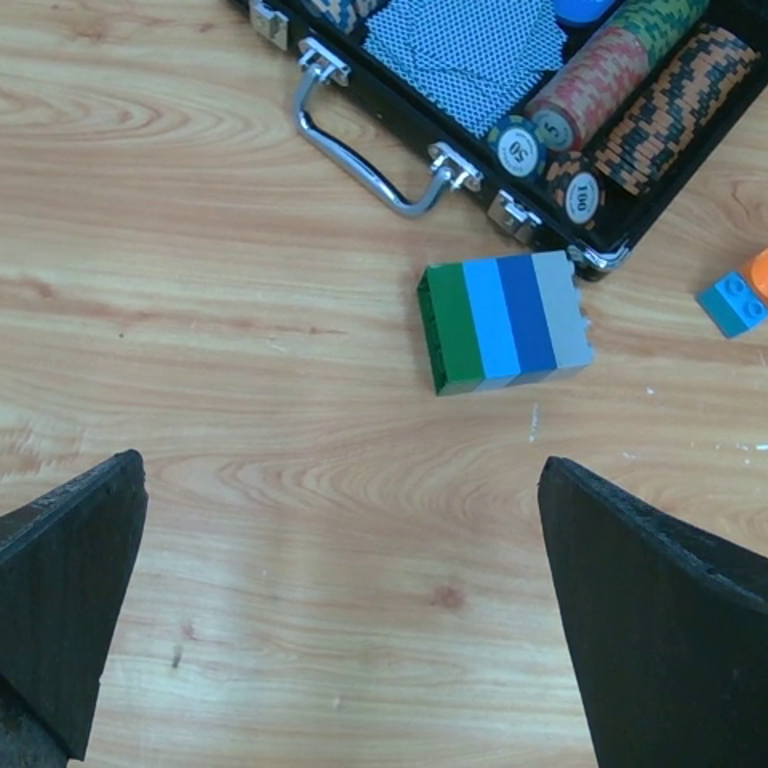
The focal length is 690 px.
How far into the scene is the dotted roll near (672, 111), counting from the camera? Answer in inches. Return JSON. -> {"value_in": 15.1}
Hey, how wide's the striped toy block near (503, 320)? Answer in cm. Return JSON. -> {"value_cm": 8.1}
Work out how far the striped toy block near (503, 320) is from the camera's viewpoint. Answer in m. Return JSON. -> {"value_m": 0.357}
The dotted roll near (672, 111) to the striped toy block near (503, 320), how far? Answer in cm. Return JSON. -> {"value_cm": 16.0}
